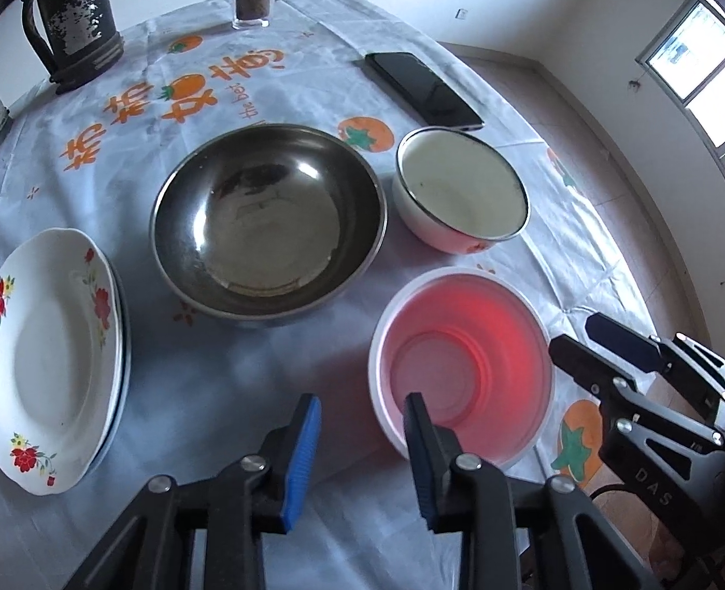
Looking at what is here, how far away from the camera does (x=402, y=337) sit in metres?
0.195

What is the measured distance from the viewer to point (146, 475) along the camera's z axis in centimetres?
14.3

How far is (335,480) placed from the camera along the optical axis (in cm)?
17.0

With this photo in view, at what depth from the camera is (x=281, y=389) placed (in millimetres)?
183

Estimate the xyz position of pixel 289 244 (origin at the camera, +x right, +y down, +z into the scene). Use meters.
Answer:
(-0.045, -0.032, 0.191)

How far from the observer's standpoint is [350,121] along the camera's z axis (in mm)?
276

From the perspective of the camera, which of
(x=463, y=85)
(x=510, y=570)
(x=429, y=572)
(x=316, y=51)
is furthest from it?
(x=463, y=85)

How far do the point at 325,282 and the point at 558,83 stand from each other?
362.2 centimetres

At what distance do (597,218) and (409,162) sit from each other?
273 mm

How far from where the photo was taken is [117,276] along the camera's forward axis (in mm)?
153

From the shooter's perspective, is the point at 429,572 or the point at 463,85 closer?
the point at 429,572

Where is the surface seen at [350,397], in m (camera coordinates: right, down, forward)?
(-0.007, 0.063, 0.190)

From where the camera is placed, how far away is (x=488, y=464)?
0.070 m

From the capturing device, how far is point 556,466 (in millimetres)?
198

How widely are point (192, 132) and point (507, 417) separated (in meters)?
0.351

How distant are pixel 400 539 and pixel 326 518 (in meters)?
0.053

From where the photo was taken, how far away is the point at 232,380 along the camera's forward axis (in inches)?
7.05

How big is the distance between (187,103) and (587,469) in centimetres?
53.6

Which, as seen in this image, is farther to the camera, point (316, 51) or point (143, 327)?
point (316, 51)

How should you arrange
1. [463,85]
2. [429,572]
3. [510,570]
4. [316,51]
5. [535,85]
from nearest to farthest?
[510,570]
[429,572]
[316,51]
[463,85]
[535,85]

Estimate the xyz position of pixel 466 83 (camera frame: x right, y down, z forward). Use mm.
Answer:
(142, -296, 352)

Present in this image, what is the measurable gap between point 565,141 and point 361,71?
2419 millimetres
